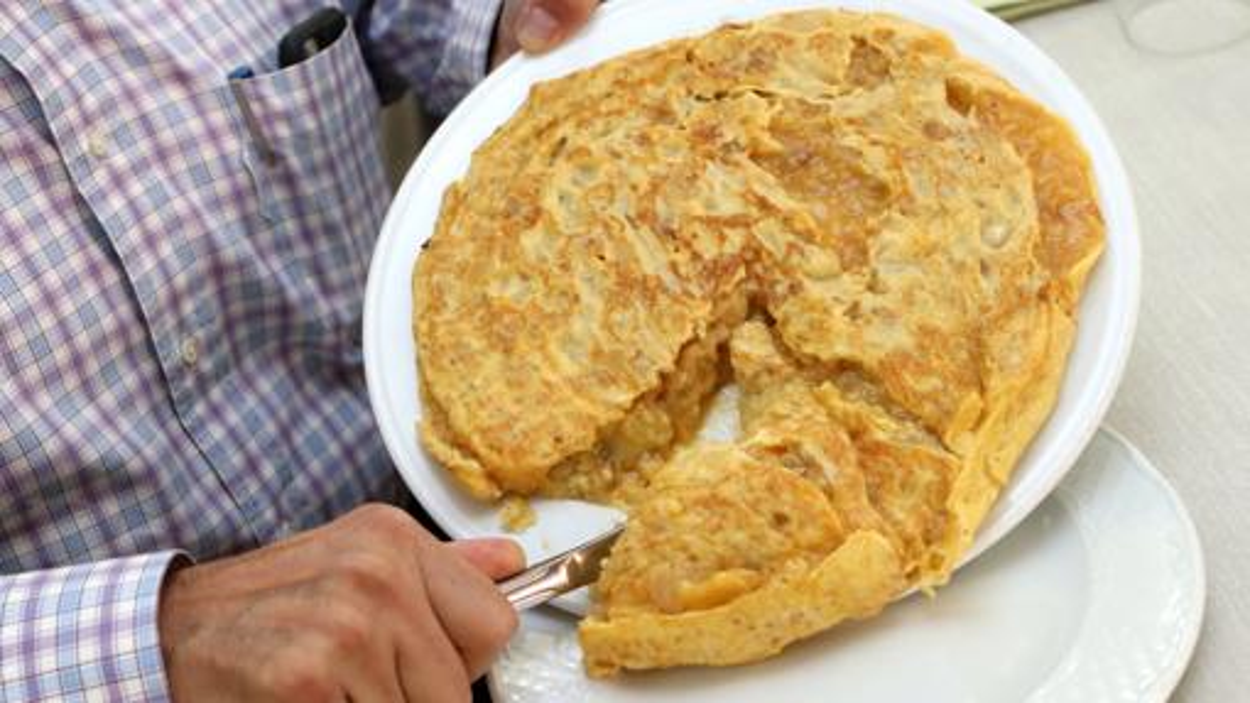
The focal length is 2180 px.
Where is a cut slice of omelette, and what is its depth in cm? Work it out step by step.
Position in the image: (731, 567)
Edge pixels: (582, 625), (876, 532)
Apparent size = √((876 − 582)² + (625 − 532)²) = 308 px
True size ≈ 10.7 cm
Depth = focal length × true size ÷ apparent size = 2180 × 10.7 ÷ 308 = 75.7 cm
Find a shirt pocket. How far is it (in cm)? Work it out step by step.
Position in the image: (317, 180)
Edge pixels: (310, 57), (327, 331)
Apparent size = √((327 − 310)² + (331 − 57)²) = 275 px
True size ≈ 12.6 cm
Depth = focal length × true size ÷ apparent size = 2180 × 12.6 ÷ 275 = 99.9 cm
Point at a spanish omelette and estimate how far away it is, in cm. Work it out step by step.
Position in the image: (763, 290)
Edge pixels: (469, 491), (1067, 128)
Apparent size = √((1067 − 469)² + (491 − 128)²) = 700 px
True size ≈ 26.8 cm
Depth = focal length × true size ÷ apparent size = 2180 × 26.8 ÷ 700 = 83.5 cm
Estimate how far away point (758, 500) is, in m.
0.762
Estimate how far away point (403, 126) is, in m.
1.216
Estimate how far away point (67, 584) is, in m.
0.770
